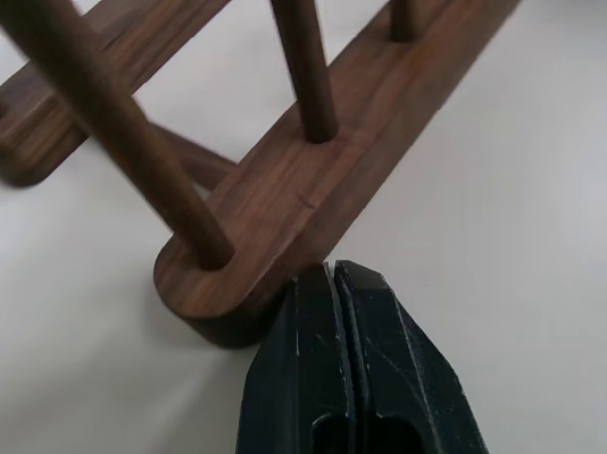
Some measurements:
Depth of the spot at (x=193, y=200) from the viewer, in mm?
74 mm
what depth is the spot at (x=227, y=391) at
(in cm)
9.2 cm
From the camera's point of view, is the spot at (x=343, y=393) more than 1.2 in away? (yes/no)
yes
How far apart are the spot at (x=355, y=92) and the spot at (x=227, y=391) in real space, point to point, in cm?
7.3 cm
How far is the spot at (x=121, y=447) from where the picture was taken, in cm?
8.9 cm
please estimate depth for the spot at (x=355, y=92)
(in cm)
10.7 cm
